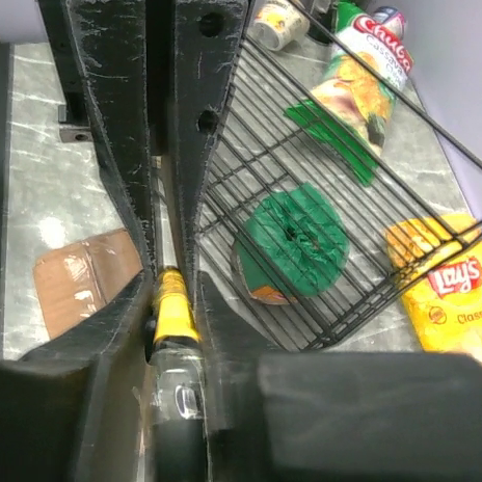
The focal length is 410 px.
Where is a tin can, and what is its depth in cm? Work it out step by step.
Position in the image: (385, 15)
Edge pixels: (378, 8), (404, 28)
Size in pixels = √((404 − 378)² + (28 − 8)²) = 33 px
True size ≈ 5.8 cm
Distance = focal length × true size ÷ size in pixels = 410 × 5.8 ÷ 33 = 72.1 cm
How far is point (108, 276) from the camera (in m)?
0.337
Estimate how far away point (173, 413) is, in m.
0.075
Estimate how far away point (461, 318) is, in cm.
54.0
